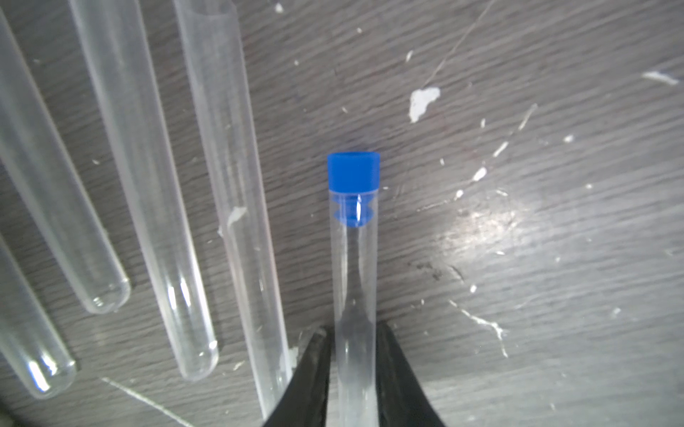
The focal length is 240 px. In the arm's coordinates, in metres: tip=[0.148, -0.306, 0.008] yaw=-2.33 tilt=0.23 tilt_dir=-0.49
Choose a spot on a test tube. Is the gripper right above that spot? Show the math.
Test tube: at (110, 25)
Going straight down, the gripper lands at: (346, 341)
Gap right in the picture ~ -0.073 m
Gap up in the picture ~ 0.106 m
Picture right, in the arm's axes = (cos(yaw), sin(yaw)) = (cos(-2.33), sin(-2.33)) = (-0.688, -0.725)
Picture up, in the arm's axes = (-sin(yaw), cos(yaw)) = (0.725, -0.688)
Move = gap right * picture right + gap up * picture up = -0.073 * (-0.688, -0.725) + 0.106 * (0.725, -0.688) = (0.127, -0.020) m
Target = tip + move = (0.148, -0.306) + (0.127, -0.020) = (0.275, -0.326) m
Distance to move = sqrt(0.127**2 + (-0.020)**2) = 0.129 m
Lined up (within 0.02 m)? 0.129 >= 0.02, so no
